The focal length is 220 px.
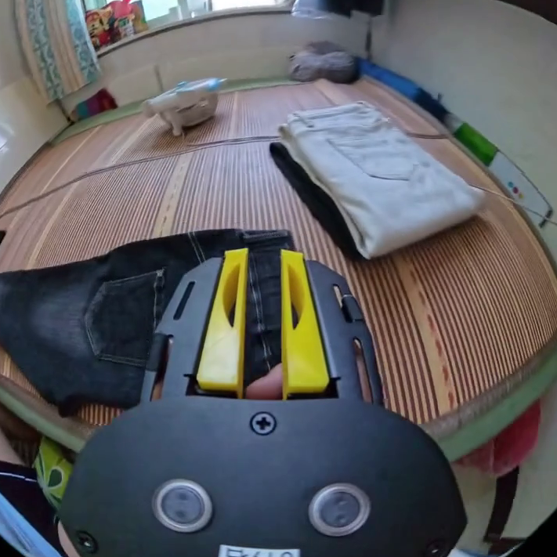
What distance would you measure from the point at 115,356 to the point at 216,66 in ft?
7.380

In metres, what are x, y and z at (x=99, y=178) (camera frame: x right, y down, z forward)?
(-0.807, -0.428, 0.710)

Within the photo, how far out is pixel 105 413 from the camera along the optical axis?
1.018 feet

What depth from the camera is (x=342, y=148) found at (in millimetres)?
496

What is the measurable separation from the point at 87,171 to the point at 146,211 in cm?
67.1

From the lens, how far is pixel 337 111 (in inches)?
22.70

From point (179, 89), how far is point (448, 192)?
1.136 metres

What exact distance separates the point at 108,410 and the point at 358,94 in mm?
1851

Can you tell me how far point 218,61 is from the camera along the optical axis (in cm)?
127.2

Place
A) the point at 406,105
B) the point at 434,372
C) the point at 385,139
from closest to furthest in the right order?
the point at 434,372, the point at 385,139, the point at 406,105

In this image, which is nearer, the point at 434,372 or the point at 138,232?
the point at 434,372

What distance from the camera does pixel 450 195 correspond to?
1.439ft

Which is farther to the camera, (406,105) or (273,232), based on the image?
(406,105)

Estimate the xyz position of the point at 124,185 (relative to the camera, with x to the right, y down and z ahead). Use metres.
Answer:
(-0.589, -0.344, 0.662)

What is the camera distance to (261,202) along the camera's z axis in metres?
0.562

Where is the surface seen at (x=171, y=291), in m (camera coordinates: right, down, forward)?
(-0.214, 0.029, 0.408)

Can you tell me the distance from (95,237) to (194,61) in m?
1.914

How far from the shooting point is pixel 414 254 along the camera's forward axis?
0.462m

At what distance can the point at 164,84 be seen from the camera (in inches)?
52.66

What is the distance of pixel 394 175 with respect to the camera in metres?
0.456

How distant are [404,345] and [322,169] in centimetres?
41.0

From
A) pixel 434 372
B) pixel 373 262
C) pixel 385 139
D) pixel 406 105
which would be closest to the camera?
pixel 434 372
